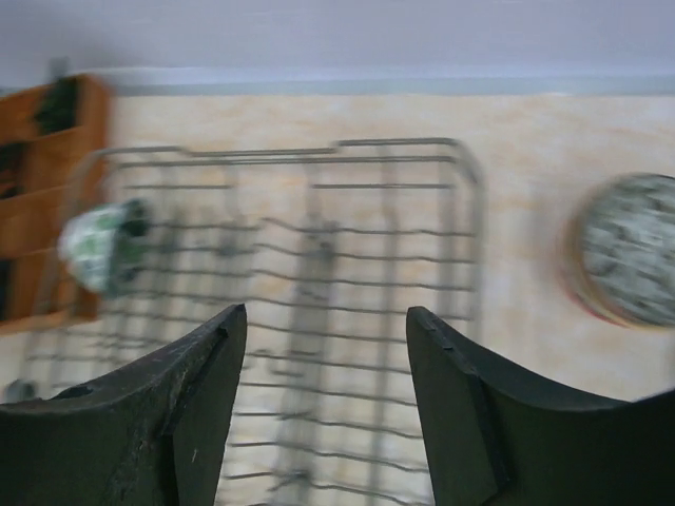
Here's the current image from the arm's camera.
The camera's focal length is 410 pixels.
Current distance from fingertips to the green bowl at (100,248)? 0.347m.
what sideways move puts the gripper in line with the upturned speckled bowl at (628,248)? Right: 0.249m.
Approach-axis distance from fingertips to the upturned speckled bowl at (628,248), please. 0.146m.
